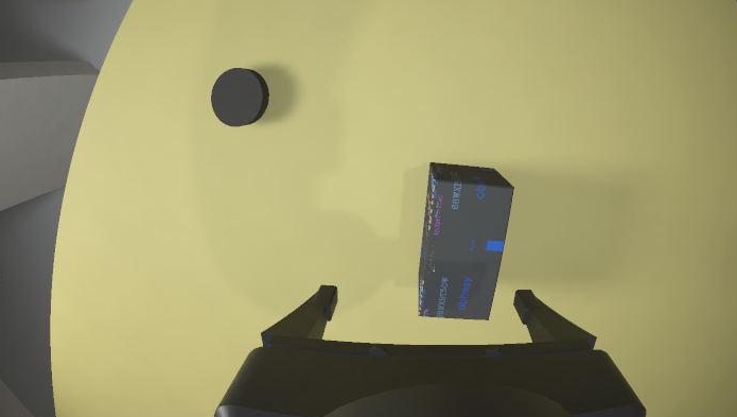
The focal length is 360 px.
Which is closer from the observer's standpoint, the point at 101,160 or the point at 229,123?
the point at 229,123

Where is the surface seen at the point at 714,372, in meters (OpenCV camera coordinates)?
(0.392, 0.195, 0.252)

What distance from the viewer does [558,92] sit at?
20.4 centimetres

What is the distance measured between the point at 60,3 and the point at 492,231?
1.930 metres

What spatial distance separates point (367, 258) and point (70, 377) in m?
0.521

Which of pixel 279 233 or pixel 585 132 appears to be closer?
pixel 585 132

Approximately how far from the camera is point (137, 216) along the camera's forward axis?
27.3 centimetres

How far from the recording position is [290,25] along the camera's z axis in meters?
0.214

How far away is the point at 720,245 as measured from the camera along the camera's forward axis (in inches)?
8.39

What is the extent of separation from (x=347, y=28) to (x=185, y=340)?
30.4 cm

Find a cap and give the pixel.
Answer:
(240, 97)

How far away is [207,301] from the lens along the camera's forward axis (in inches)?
11.29

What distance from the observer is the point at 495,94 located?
21.1cm

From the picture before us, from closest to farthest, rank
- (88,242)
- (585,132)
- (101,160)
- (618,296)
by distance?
(585,132) → (618,296) → (101,160) → (88,242)

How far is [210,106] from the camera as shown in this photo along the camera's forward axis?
0.776 ft

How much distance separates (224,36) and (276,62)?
46 mm

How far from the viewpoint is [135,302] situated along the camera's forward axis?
0.995 feet

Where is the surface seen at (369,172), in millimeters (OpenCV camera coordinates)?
(1, -23, 236)

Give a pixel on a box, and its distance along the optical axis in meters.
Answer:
[462,241], 0.187 meters
